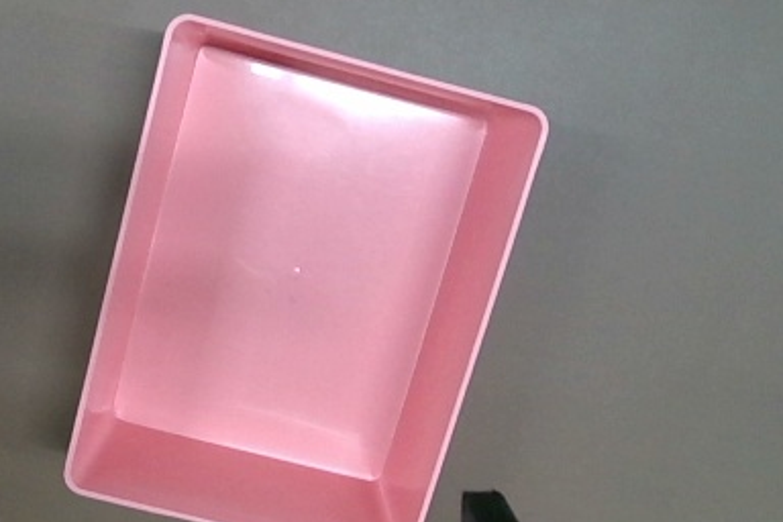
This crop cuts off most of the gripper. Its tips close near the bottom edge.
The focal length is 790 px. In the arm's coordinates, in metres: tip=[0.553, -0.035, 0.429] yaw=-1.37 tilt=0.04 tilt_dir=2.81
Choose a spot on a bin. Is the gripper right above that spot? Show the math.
Bin: at (512, 215)
Going straight down, the gripper lands at: (274, 208)
Offset right in the picture: about 0.152 m
Offset up in the picture: about 0.008 m
Picture right, in the arm's axes = (cos(yaw), sin(yaw)) = (cos(-1.37), sin(-1.37)) = (0.199, -0.980)
Picture up, in the arm's axes = (-sin(yaw), cos(yaw)) = (0.980, 0.199)
Move = offset right * picture right + offset up * picture up = 0.152 * (0.199, -0.980) + 0.008 * (0.980, 0.199) = (0.038, -0.147) m
Target = tip + move = (0.553, -0.035) + (0.038, -0.147) = (0.591, -0.182) m
Distance to move = sqrt(0.038^2 + (-0.147)^2) = 0.152 m
Lined up (within 0.02 m)? 0.152 >= 0.02, so no
